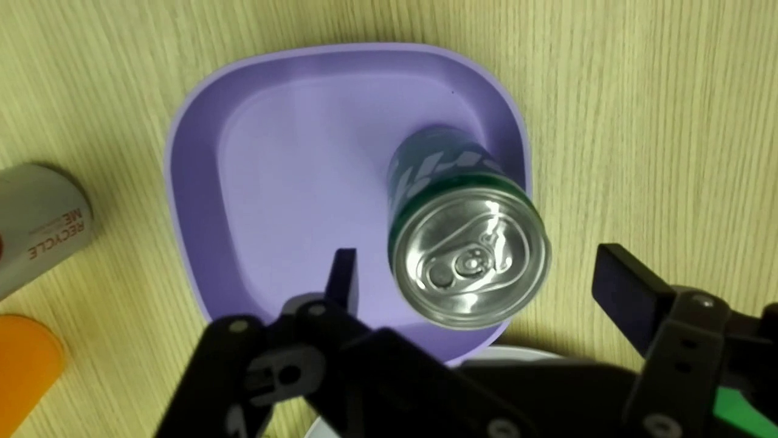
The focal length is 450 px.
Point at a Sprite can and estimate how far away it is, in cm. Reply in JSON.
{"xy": [468, 239], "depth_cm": 14.9}
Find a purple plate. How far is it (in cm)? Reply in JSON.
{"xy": [293, 123], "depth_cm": 24.1}
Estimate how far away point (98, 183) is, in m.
0.254
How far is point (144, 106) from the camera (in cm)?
23.9
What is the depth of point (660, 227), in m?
0.262
